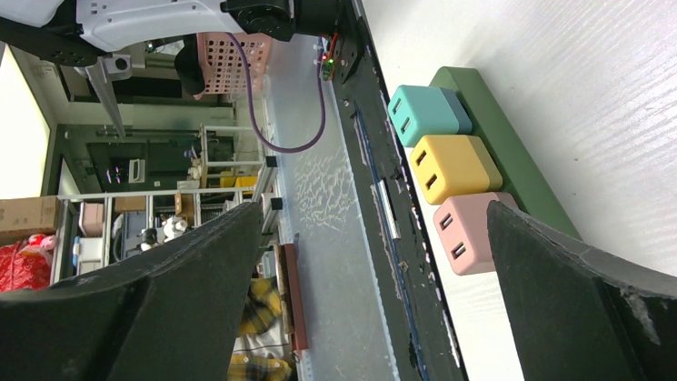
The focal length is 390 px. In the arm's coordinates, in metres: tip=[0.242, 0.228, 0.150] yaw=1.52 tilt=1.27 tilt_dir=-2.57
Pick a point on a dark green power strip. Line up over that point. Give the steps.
Dark green power strip: pixel (526, 185)
Where the gripper would land: (603, 193)
Error right in the image ≈ -0.038 m
Error up in the image ≈ 0.004 m
Image right, in the arm's axes = (cos(yaw), sin(yaw)) = (cos(1.52), sin(1.52)) = (0.051, 0.999)
Image up, in the arm's axes = (-sin(yaw), cos(yaw)) = (-0.999, 0.051)
Move = error right × image right + error up × image up = -0.038 × (0.051, 0.999) + 0.004 × (-0.999, 0.051) = (-0.006, -0.038) m
Target = tip + move = (0.242, 0.228) + (-0.006, -0.038) = (0.236, 0.190) m
Distance to move = √((-0.006)² + (-0.038)²) = 0.038 m
Lined up before moving (within 0.02 m)? 0.038 ≥ 0.02, so no
